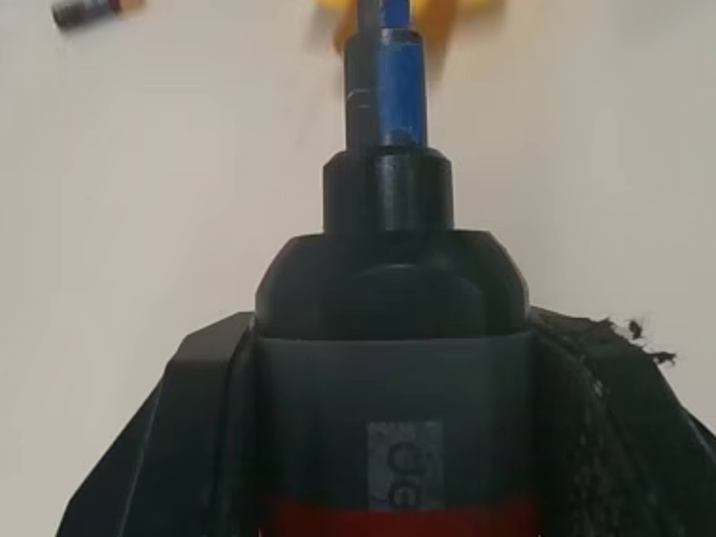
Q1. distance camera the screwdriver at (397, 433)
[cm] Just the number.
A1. 7.9

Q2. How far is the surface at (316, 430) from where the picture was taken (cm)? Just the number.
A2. 8.2

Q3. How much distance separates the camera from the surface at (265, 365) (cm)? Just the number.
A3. 8.9

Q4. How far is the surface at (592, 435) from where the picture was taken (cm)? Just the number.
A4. 7.4

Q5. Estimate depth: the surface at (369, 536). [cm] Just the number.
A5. 7.9

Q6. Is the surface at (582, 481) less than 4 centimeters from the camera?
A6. no

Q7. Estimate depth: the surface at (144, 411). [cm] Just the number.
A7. 7.5

